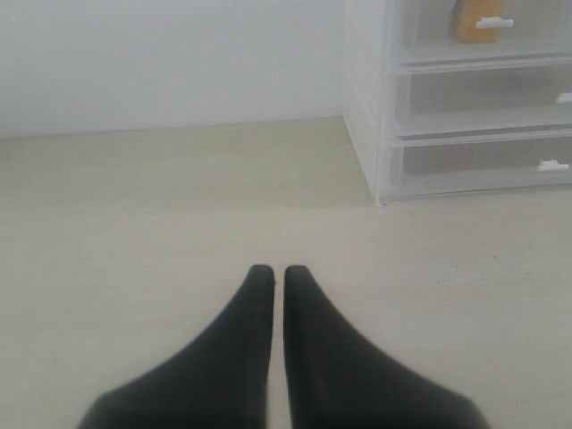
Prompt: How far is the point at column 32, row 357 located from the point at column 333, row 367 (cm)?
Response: 35.0 centimeters

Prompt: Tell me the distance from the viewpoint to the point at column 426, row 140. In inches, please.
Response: 17.4 inches

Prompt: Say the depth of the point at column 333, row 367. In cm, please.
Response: 6.8 centimeters

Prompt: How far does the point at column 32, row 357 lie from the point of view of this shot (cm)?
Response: 33.9 centimeters

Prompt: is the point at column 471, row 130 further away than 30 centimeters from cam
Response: yes

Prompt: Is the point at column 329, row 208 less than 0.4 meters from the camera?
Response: no

